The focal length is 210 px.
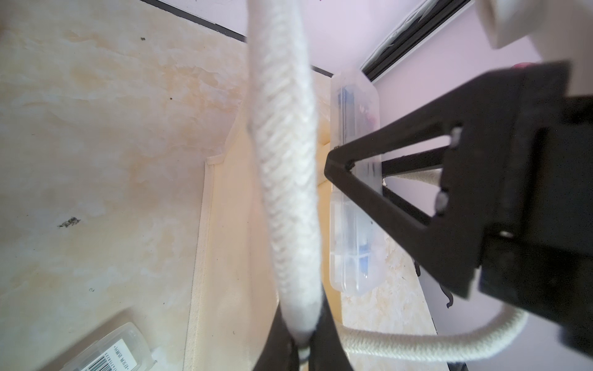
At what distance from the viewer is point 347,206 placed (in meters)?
0.126

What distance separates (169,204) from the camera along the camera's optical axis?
0.234m

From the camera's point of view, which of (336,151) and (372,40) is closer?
(336,151)

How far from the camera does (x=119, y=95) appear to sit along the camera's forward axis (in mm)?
238

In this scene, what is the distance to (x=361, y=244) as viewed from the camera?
0.132 metres

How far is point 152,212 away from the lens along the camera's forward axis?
8.74 inches

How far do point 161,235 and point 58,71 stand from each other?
7.37 inches

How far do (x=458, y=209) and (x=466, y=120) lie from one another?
0.029 m

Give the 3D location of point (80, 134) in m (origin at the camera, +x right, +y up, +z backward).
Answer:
(-0.218, 0.041, -0.207)

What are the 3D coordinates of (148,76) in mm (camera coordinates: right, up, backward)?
(-193, 122, -265)

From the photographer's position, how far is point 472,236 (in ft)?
0.217

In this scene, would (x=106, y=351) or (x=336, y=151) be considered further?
(x=106, y=351)

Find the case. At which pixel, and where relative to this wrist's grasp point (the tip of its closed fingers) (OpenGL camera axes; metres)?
[354,225], offset (0.035, 0.023, -0.034)

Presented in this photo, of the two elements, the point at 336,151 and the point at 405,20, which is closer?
the point at 336,151

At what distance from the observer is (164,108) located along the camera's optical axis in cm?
26.4

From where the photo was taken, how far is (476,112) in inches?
2.74

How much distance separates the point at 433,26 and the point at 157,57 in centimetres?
60.9

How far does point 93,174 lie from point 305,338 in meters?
0.250
